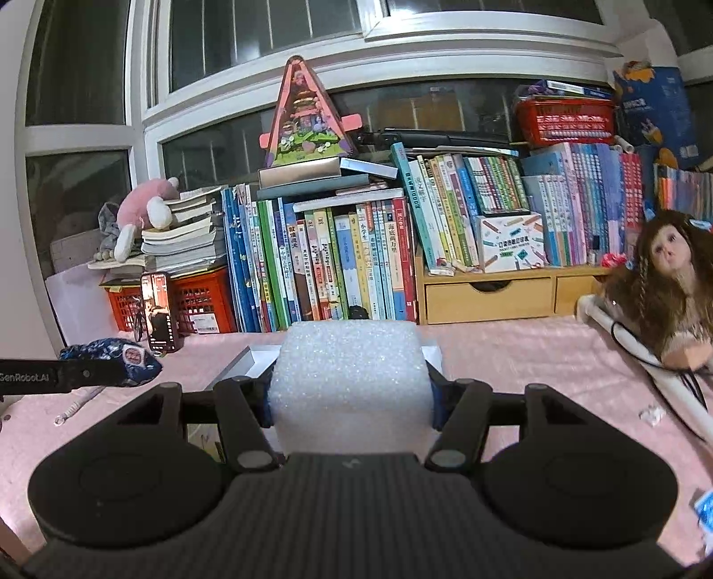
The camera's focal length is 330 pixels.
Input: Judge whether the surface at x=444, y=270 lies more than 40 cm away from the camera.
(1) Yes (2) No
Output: 1
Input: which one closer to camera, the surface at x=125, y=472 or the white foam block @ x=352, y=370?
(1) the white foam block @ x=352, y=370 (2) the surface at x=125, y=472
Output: 2
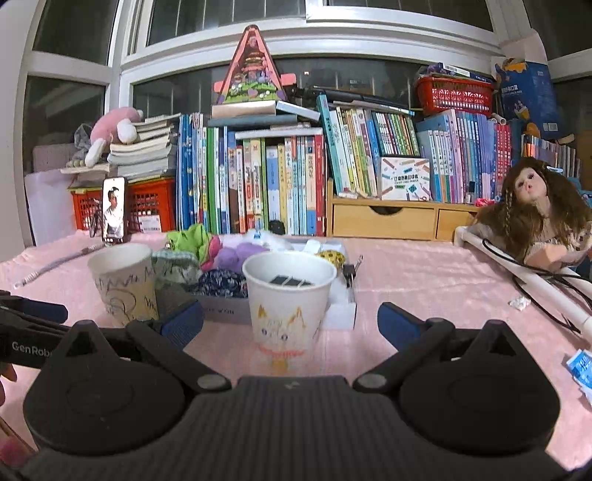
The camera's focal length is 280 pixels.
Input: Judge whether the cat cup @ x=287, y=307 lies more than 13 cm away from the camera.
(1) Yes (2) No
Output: 1
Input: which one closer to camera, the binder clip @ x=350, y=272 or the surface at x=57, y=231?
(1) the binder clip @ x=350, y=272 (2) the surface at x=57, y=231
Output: 1
